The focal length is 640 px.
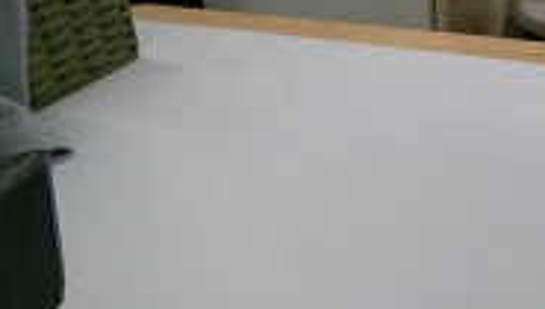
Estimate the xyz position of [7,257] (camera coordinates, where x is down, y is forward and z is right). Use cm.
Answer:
(1.3, 8.2, -3.3)

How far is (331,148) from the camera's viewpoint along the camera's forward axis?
1.260 ft

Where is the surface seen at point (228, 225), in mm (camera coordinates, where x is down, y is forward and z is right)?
(36, 331, -22)

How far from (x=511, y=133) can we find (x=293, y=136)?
0.132m

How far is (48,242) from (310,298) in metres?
0.197

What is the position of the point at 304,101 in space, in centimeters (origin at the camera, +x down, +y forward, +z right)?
(-3.7, 44.5, 2.3)

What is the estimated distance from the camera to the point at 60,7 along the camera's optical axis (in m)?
0.488

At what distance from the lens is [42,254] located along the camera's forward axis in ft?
0.295

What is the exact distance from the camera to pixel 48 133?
1.400ft

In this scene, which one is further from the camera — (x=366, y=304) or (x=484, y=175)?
(x=484, y=175)

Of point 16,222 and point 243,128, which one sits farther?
point 243,128

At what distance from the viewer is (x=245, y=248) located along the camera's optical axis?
311 millimetres

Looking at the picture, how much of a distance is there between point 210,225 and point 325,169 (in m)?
0.075

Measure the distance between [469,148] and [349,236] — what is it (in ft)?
0.340

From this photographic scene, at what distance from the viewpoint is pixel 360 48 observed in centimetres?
51.3

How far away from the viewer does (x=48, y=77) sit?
492 mm

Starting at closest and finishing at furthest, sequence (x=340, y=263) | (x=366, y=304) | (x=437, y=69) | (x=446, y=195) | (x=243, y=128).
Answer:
(x=366, y=304), (x=340, y=263), (x=446, y=195), (x=243, y=128), (x=437, y=69)

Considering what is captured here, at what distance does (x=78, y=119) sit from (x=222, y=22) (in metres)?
0.259

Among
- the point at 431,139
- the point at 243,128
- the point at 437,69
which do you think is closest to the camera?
the point at 431,139

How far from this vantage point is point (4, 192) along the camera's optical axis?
0.269 feet

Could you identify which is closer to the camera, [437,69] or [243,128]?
[243,128]

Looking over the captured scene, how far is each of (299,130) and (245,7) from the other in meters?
1.547

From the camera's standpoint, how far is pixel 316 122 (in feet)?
1.367
